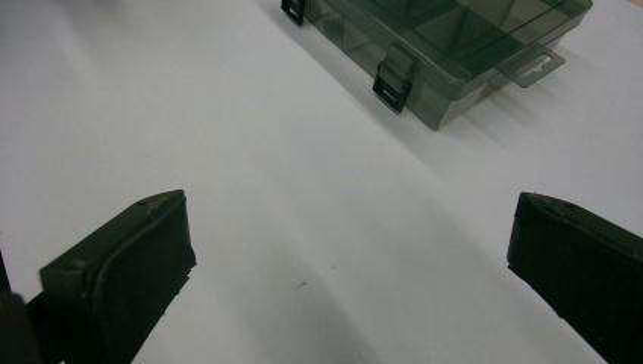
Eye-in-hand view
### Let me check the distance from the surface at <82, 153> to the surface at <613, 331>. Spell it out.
Ten inches.

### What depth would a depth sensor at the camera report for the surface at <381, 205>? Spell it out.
Eight inches.

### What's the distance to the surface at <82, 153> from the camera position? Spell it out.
Eight inches.

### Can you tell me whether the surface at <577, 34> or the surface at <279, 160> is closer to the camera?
The surface at <279, 160>.

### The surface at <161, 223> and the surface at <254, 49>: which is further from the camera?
The surface at <254, 49>.

